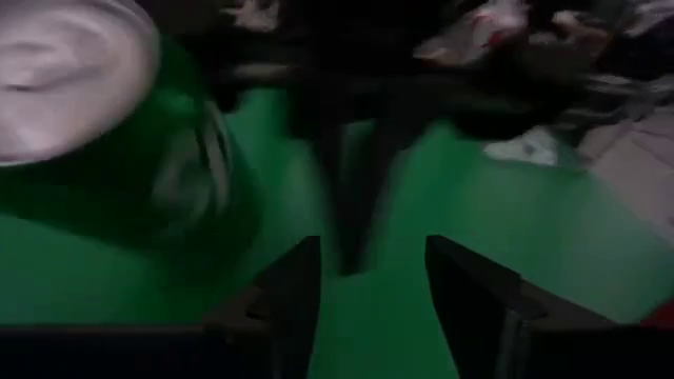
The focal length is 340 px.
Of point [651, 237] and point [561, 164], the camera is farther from point [561, 164].
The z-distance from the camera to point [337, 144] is 13.7cm.
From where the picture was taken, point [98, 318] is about 15.4cm away.
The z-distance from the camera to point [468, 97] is 15.7cm.
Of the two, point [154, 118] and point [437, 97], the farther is point [437, 97].
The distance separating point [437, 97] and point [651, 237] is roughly 33.5cm.
